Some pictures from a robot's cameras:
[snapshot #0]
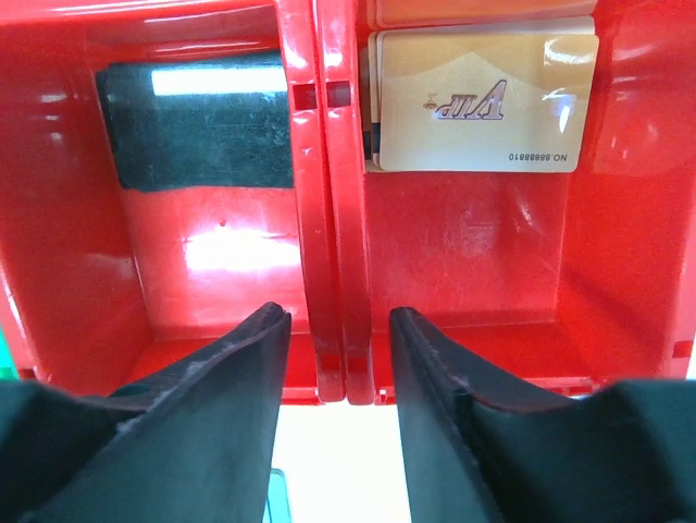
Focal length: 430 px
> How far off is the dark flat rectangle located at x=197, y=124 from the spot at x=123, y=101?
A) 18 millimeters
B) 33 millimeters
B
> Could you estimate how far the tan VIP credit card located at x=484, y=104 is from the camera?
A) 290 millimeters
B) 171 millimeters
B
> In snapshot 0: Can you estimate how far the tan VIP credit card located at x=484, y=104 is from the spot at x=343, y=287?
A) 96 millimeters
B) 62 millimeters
A
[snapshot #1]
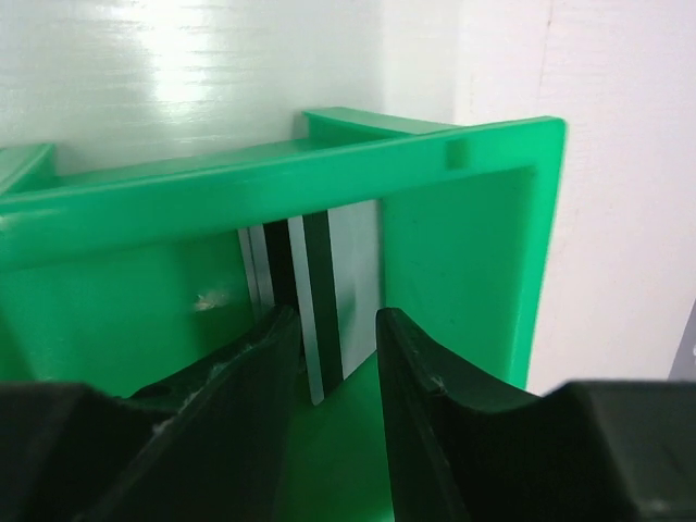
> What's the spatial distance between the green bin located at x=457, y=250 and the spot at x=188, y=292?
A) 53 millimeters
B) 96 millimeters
B
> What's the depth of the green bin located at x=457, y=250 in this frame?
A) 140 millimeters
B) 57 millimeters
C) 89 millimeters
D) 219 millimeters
A
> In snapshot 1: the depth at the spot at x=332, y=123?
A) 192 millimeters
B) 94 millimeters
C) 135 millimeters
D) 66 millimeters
C
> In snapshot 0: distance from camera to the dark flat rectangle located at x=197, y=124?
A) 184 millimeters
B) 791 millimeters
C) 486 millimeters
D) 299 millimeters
A
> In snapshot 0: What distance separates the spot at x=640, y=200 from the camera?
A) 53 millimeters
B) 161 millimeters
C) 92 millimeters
B
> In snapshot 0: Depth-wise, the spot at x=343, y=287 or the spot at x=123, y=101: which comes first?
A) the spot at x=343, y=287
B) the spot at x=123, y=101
A
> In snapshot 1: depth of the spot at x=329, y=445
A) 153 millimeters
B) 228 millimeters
A
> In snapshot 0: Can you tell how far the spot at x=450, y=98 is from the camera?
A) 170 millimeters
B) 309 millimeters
A
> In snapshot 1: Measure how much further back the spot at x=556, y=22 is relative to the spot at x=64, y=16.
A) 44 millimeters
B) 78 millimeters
B
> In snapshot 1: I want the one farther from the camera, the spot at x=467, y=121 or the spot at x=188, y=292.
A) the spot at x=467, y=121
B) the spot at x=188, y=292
A
